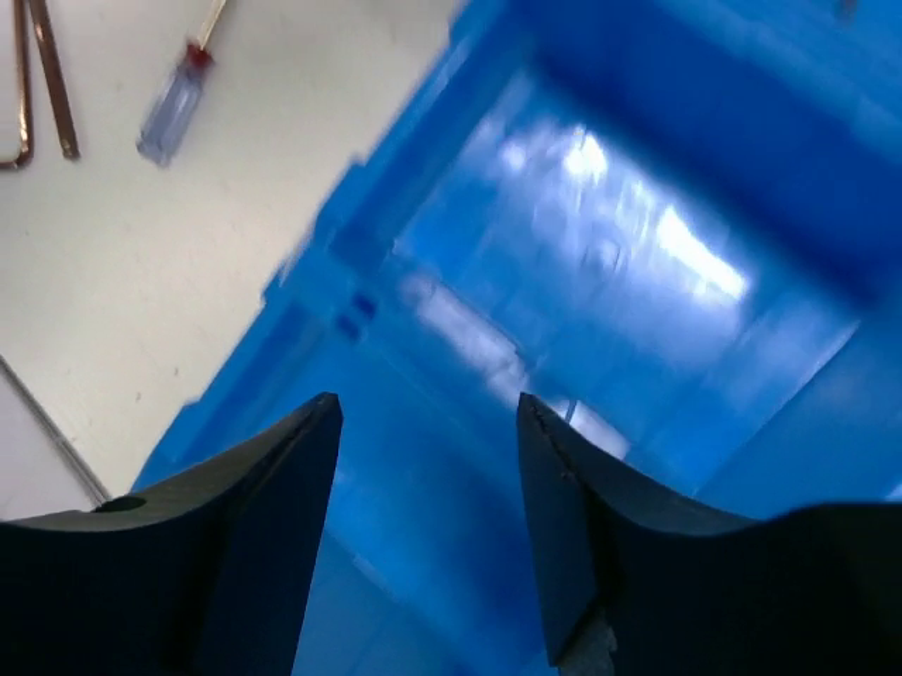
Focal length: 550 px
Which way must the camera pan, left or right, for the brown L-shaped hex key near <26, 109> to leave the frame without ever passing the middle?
right
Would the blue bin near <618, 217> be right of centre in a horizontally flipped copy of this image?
no
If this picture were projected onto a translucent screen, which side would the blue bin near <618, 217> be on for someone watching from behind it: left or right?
left
